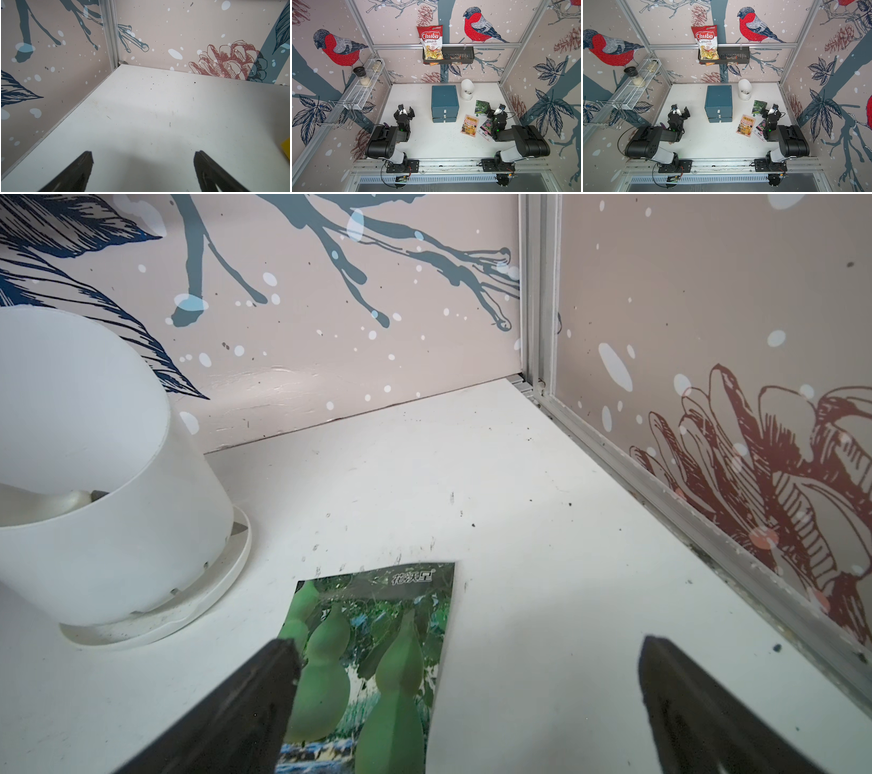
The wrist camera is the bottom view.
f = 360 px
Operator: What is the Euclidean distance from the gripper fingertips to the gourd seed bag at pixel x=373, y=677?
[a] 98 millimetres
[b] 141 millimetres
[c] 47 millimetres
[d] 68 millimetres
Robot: [b]
